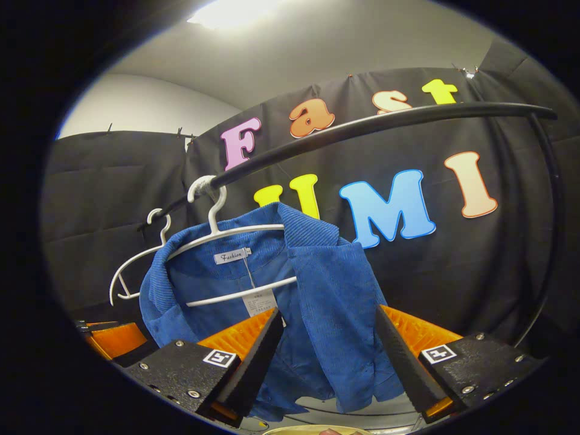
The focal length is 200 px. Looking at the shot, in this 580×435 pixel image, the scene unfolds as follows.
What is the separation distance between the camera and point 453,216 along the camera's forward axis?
544 millimetres

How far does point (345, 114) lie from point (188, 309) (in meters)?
0.93

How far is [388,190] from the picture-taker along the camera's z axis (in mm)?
678

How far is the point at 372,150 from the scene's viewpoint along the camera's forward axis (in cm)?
70.0

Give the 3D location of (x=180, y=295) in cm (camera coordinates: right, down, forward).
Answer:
(-16.1, 12.0, 22.1)

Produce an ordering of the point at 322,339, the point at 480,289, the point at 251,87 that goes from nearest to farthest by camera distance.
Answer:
the point at 322,339, the point at 480,289, the point at 251,87

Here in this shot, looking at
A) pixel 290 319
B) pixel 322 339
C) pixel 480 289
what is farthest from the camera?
pixel 480 289

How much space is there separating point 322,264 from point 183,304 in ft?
0.68

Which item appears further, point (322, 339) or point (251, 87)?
point (251, 87)

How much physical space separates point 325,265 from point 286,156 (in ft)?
0.50

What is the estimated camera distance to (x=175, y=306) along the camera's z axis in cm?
18.0

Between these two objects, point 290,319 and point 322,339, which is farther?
point 290,319

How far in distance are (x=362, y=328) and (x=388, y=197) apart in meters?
0.61

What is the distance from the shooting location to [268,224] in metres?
0.28

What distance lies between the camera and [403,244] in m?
0.65

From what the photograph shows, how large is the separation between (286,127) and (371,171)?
0.49m

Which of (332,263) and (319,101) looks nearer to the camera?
(332,263)

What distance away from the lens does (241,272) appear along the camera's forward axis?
0.26 m

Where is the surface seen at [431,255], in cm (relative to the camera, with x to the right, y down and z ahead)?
(53.8, 17.0, 58.8)

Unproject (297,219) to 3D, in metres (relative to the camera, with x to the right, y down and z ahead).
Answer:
(0.010, 0.002, 0.257)

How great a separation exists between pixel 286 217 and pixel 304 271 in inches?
3.28

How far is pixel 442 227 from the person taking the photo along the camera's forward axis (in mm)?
568

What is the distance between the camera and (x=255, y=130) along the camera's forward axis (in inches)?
37.30
